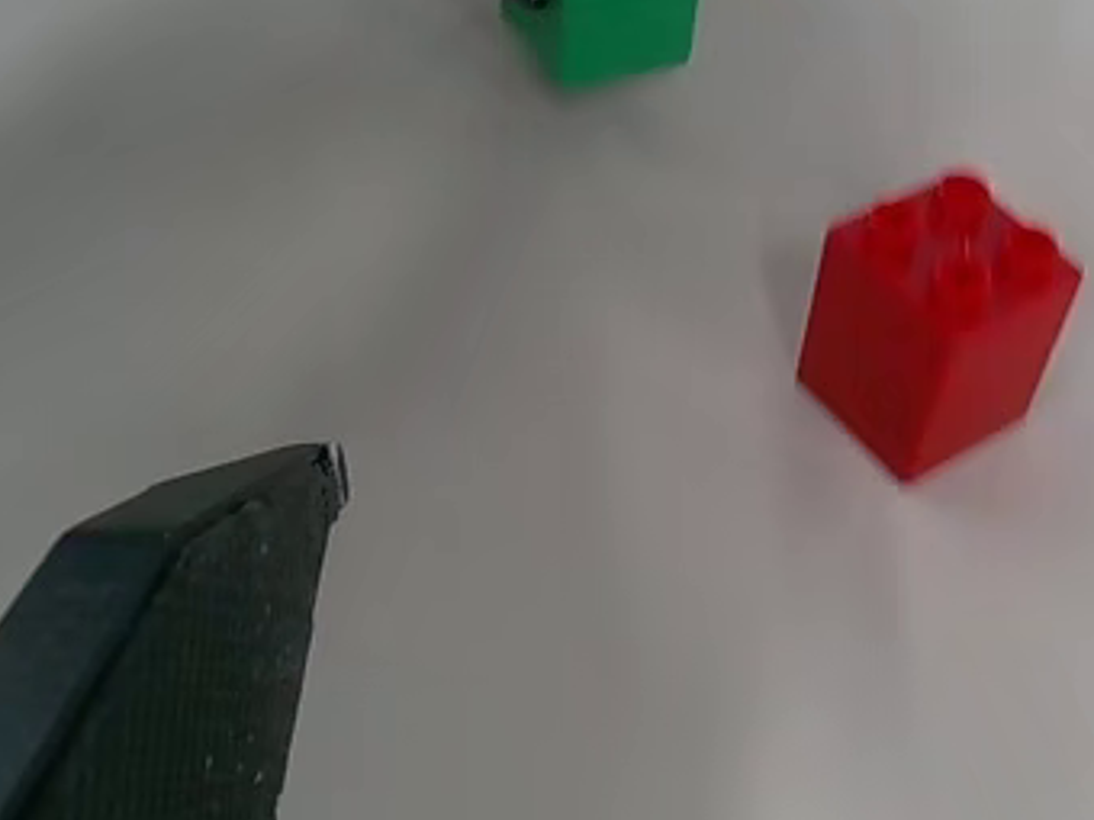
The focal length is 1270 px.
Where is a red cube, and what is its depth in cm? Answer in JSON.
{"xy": [941, 310], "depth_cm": 19.9}
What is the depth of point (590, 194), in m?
0.269
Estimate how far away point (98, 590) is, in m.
0.069
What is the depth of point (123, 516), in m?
0.077
